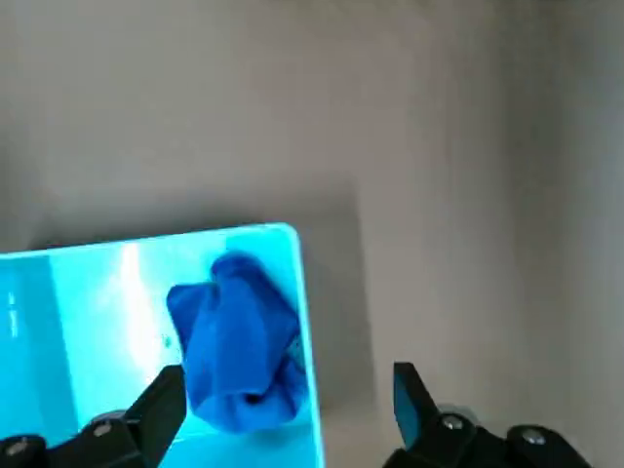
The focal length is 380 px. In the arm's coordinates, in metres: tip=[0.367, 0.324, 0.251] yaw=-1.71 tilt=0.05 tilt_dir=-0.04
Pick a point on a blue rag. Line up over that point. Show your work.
Blue rag: pixel (237, 327)
Where the gripper would land: (304, 289)
Offset right in the image ≈ -0.064 m
Offset up in the image ≈ -0.044 m
Image right, in the arm's axes = (cos(yaw), sin(yaw)) = (cos(-1.71), sin(-1.71)) = (-0.139, -0.990)
Image up, in the arm's axes = (-sin(yaw), cos(yaw)) = (0.990, -0.139)
Move = offset right · image right + offset up · image up = -0.064 · (-0.139, -0.990) + (-0.044) · (0.990, -0.139) = (-0.035, 0.069) m
Goal = tip + move = (0.367, 0.324) + (-0.035, 0.069) = (0.332, 0.393) m
Distance to move = √((-0.035)² + 0.069²) = 0.077 m
Lined up before moving (within 0.02 m)? 0.077 ≥ 0.02, so no
